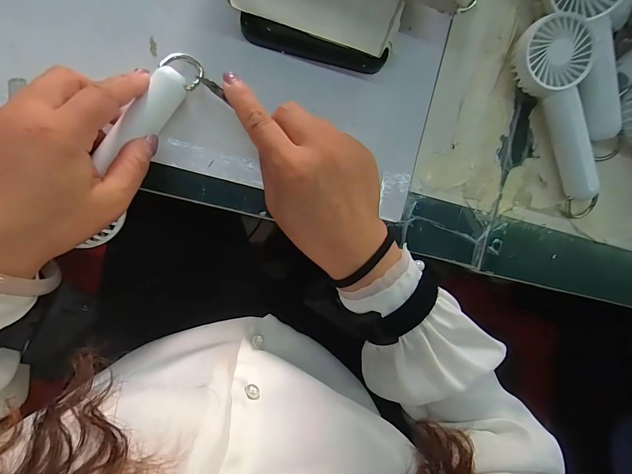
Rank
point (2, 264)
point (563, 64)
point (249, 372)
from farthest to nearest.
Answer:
point (563, 64)
point (249, 372)
point (2, 264)

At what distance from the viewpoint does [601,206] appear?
12.14 inches

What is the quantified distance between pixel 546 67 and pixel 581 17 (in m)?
0.043

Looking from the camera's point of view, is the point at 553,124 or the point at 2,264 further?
the point at 553,124

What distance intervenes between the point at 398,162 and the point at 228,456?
24.3 cm

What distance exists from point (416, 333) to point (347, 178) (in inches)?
4.91

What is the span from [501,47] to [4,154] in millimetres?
360

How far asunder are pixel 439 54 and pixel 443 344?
0.236 m

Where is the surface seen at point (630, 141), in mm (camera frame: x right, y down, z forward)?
(270, -82, 296)

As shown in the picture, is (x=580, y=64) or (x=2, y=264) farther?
(x=580, y=64)

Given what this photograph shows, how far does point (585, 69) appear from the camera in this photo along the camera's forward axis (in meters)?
0.272

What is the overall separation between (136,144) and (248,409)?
19.1 cm

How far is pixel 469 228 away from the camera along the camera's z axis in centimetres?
30.6

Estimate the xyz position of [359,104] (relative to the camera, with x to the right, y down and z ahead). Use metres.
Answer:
(0.036, -0.110, 0.287)

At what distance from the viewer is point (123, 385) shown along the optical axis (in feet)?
0.637

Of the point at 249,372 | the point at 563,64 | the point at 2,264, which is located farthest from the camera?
the point at 563,64

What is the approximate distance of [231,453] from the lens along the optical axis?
181mm

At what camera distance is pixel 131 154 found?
23.3cm

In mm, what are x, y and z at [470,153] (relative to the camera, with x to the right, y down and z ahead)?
(134, -72, 299)

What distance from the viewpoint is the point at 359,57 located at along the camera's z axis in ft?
0.892

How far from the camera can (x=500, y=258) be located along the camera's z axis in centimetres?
30.6

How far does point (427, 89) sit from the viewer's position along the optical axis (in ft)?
0.964

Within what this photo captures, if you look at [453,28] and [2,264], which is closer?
[2,264]
